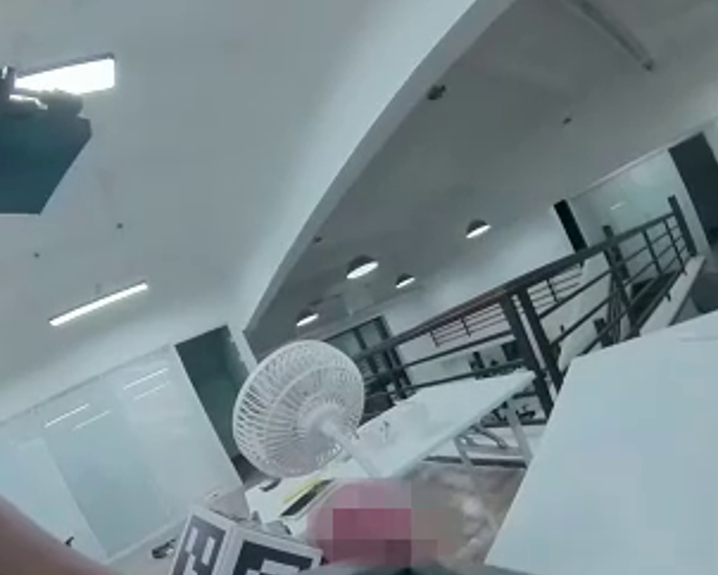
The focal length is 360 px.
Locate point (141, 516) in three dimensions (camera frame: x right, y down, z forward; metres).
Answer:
(-3.122, 2.945, 3.940)

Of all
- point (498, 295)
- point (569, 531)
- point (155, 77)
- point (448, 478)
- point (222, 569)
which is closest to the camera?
point (222, 569)

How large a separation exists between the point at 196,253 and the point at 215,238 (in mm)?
360

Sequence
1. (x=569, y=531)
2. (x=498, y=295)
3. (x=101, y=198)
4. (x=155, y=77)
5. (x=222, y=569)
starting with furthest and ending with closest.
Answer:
(x=101, y=198) > (x=155, y=77) > (x=498, y=295) > (x=569, y=531) > (x=222, y=569)

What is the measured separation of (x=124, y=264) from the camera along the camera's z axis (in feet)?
15.701

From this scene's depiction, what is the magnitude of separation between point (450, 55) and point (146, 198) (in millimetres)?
3580

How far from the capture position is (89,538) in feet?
11.568

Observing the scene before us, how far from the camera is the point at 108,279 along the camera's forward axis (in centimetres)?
475.3

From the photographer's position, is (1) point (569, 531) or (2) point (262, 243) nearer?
(1) point (569, 531)

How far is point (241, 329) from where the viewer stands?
534.5 centimetres

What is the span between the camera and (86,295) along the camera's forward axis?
4549 mm

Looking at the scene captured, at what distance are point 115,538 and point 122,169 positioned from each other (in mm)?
4549

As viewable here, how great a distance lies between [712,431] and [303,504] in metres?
0.715

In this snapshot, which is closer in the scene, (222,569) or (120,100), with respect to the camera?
(222,569)

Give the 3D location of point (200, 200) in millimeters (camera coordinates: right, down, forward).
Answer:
(-1939, -1107, 4396)

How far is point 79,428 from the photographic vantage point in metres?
4.053

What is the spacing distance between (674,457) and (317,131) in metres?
2.617

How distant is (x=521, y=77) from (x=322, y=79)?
2953mm

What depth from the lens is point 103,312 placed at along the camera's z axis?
15.024 feet

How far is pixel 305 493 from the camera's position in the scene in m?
0.728

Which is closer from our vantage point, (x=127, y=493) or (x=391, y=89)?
(x=391, y=89)

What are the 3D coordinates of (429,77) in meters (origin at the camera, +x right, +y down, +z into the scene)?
(0.324, -1.077, 1.739)

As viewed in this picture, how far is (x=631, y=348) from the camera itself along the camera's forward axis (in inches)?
25.49
